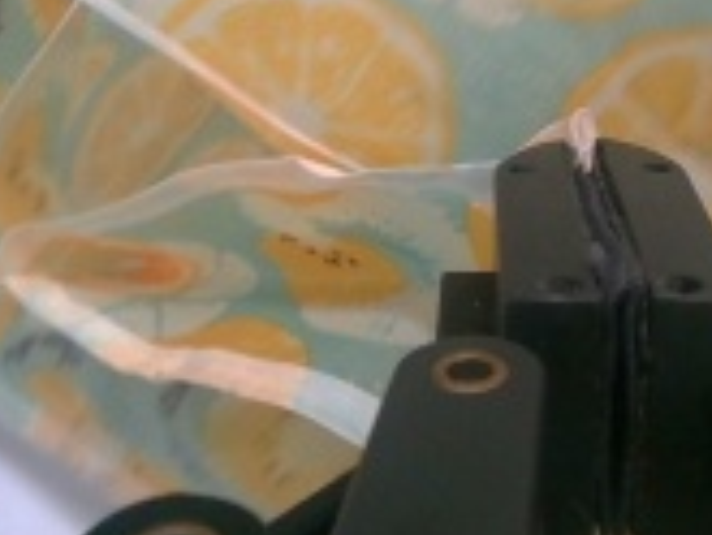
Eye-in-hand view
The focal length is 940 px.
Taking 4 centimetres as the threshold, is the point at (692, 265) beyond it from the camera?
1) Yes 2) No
1) Yes
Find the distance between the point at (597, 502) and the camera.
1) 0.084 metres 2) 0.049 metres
1) 0.084 metres
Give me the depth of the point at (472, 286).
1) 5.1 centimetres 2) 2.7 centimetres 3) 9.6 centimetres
3) 9.6 centimetres
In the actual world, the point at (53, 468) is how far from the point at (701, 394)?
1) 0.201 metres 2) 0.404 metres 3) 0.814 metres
1) 0.201 metres
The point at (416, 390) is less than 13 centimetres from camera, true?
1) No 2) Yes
2) Yes
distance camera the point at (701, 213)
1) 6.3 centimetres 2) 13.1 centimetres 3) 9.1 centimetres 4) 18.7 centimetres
3) 9.1 centimetres
